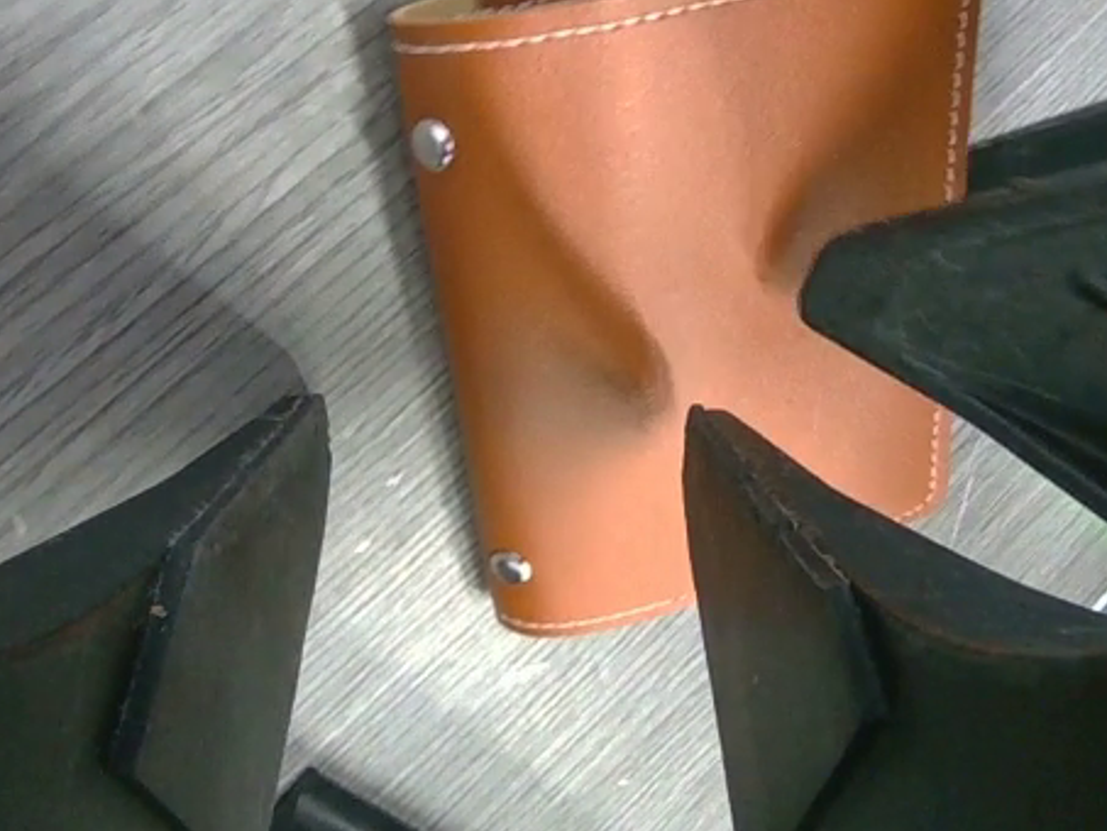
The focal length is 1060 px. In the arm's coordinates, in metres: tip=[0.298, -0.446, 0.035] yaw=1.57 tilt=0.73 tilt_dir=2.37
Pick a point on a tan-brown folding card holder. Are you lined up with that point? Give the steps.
Tan-brown folding card holder: at (687, 103)
Spot straight below the gripper: (477, 406)
Error right in the image ≈ 0.023 m
Error up in the image ≈ 0.045 m
Image right, in the arm's axes = (cos(yaw), sin(yaw)) = (cos(1.57), sin(1.57)) = (0.001, 1.000)
Image up, in the arm's axes = (-sin(yaw), cos(yaw)) = (-1.000, 0.001)
Move = error right · image right + error up · image up = 0.023 · (0.001, 1.000) + 0.045 · (-1.000, 0.001) = (-0.045, 0.023) m
New position = tip + move = (0.298, -0.446) + (-0.045, 0.023) = (0.253, -0.423) m
Distance to move = √((-0.045)² + 0.023²) = 0.051 m
Lined up (within 0.02 m)? 0.051 ≥ 0.02, so no
